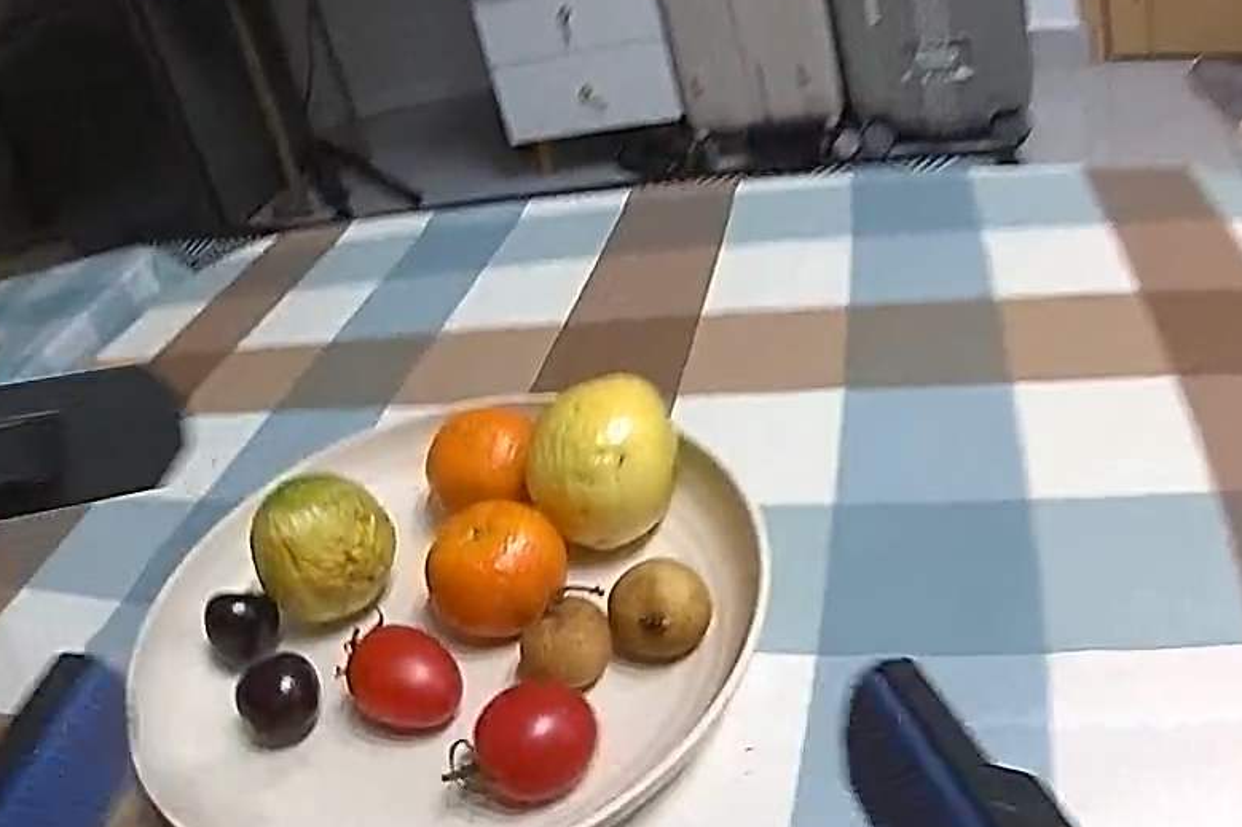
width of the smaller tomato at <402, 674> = 0.034 meters
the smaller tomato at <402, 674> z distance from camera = 0.259 meters
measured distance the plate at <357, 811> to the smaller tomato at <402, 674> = 0.040 meters
